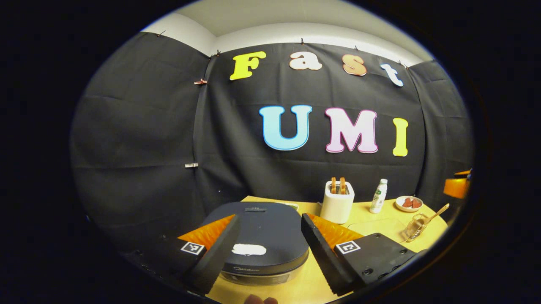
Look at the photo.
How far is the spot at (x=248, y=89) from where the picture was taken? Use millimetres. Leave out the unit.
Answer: 829
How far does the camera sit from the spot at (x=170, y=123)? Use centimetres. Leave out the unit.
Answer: 66.6
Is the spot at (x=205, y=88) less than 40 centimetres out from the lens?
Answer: no
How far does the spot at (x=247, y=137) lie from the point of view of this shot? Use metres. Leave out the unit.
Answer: 0.860
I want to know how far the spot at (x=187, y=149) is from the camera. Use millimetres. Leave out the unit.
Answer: 820
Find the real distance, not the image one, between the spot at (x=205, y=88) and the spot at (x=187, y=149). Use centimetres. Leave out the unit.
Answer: 57.1
